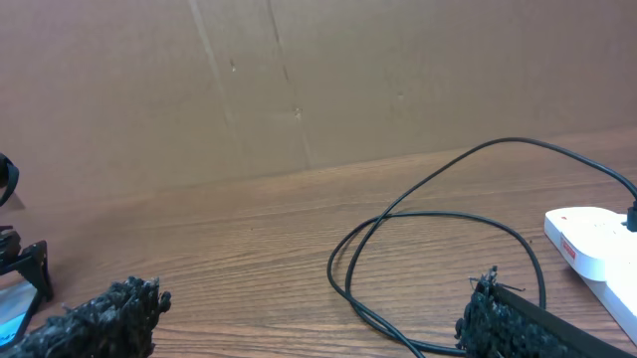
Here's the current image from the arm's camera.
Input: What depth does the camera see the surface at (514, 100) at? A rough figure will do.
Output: 54 cm.
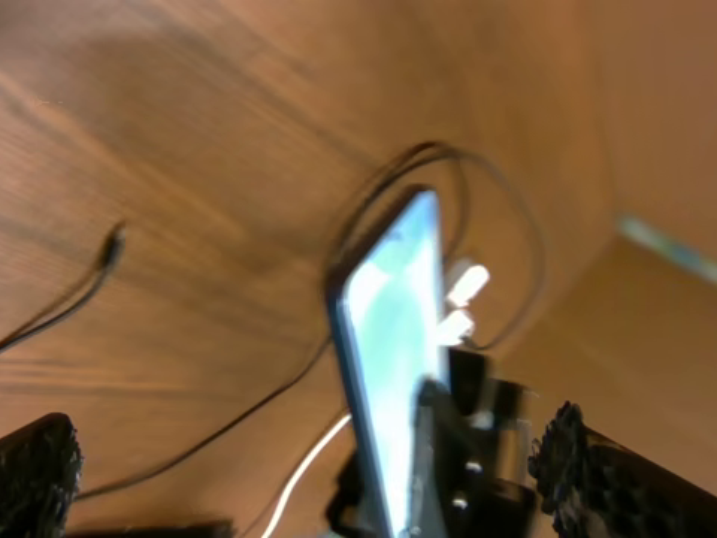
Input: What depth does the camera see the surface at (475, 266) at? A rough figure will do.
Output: 62 cm.
